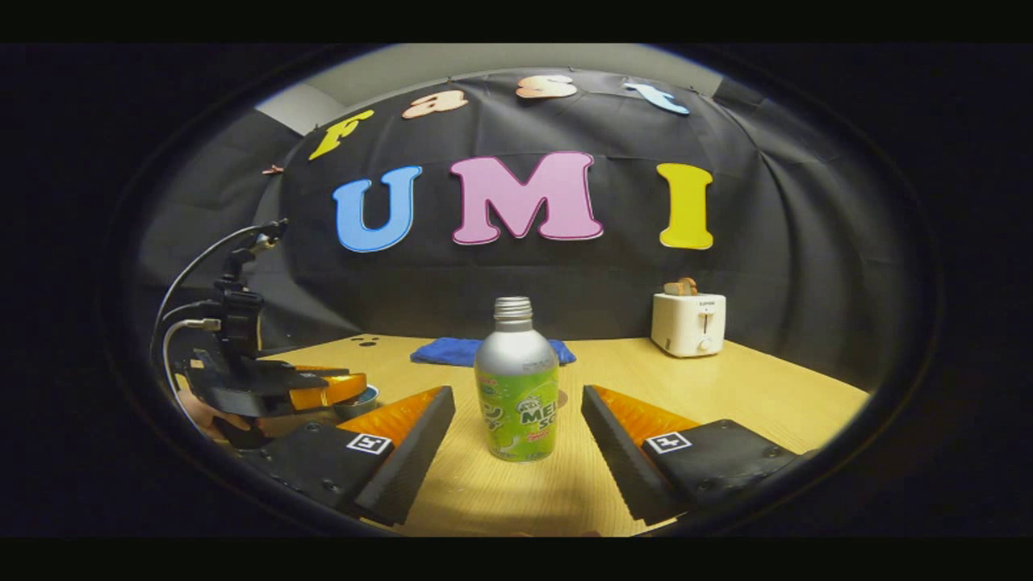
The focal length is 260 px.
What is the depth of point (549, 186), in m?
0.547
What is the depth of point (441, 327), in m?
0.690
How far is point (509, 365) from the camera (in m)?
0.166
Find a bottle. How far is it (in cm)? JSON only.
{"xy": [516, 395], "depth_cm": 16.8}
